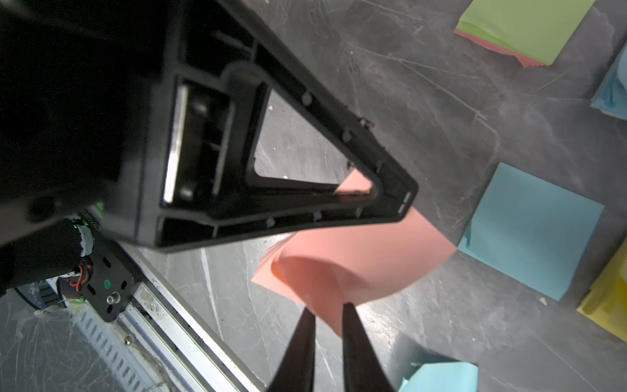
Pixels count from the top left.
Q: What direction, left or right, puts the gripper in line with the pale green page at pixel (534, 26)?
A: right
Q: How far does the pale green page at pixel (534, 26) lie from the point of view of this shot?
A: 17.0 centimetres
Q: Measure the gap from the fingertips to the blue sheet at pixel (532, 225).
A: 18.7 centimetres
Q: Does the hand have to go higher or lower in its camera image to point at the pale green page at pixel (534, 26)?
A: up
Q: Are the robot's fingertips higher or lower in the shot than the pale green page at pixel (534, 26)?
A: lower
